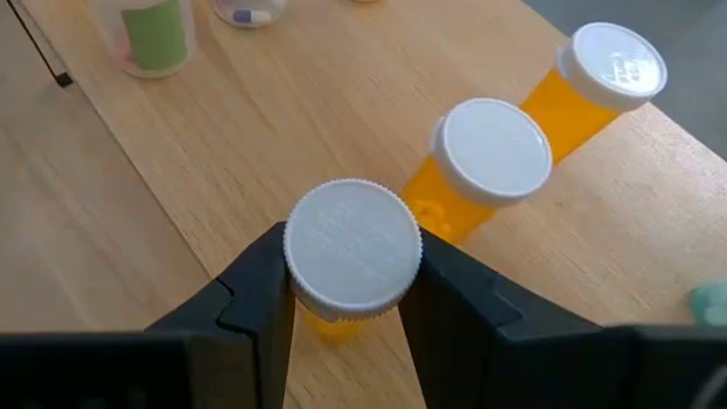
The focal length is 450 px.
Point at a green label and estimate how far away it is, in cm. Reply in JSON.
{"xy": [158, 36], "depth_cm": 15.7}
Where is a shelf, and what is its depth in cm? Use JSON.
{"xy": [189, 136], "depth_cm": 16.4}
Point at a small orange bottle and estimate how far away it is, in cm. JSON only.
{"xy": [351, 251], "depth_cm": 8.4}
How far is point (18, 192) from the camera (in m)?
0.29
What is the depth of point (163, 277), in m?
0.28
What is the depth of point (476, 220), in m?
0.11
